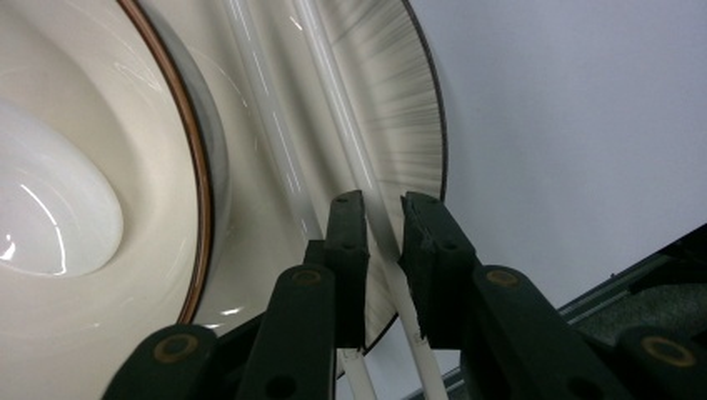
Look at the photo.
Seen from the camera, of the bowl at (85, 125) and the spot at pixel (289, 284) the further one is the bowl at (85, 125).
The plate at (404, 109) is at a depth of 10 cm.
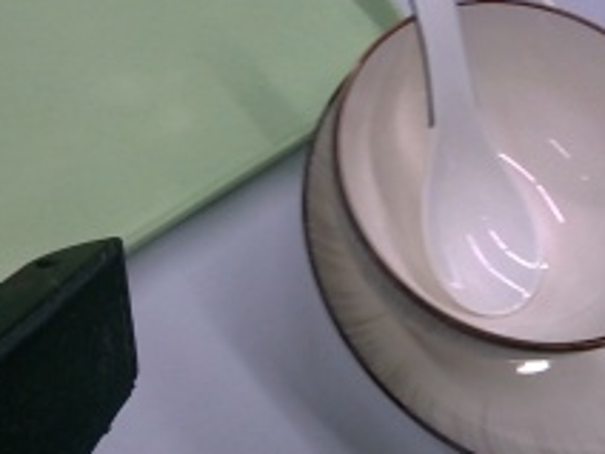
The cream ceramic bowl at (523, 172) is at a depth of 23 cm.
